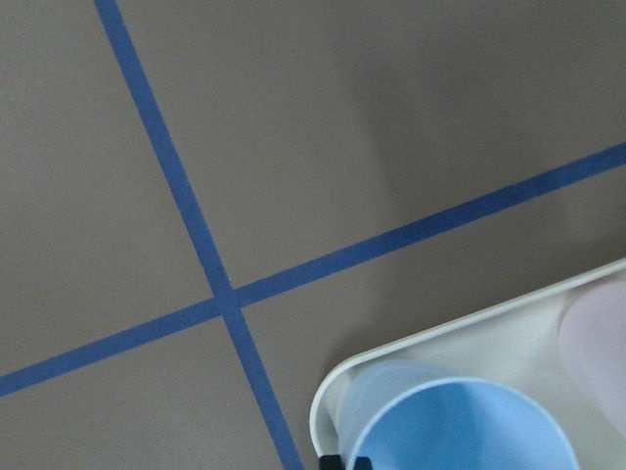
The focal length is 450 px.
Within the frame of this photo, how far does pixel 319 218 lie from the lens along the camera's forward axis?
0.224m

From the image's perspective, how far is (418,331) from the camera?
0.747 ft

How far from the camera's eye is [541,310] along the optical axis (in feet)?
0.727

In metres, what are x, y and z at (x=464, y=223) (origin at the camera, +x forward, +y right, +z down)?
(0.222, 0.074, -0.007)

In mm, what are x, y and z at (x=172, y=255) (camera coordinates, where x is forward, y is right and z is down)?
(226, -70, 9)

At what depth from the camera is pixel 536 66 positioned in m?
0.215

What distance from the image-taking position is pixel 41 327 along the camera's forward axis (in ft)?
0.759

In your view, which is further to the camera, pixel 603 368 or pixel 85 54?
pixel 85 54

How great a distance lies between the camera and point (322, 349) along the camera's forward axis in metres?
0.229

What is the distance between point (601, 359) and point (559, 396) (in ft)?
0.178

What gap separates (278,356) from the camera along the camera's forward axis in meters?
0.230

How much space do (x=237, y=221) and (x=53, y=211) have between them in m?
0.092

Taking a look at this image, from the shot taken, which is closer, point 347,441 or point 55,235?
point 347,441

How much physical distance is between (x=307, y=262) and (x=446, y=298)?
0.071 meters

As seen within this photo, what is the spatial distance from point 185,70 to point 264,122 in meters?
0.045

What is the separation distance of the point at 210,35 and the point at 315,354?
164mm

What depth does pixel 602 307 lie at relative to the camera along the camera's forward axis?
20.1 cm

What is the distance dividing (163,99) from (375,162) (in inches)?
4.19

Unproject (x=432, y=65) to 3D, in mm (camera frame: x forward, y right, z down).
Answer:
(216, 57, -82)

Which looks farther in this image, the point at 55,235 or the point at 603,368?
the point at 55,235

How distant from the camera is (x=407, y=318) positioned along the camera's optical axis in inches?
8.94
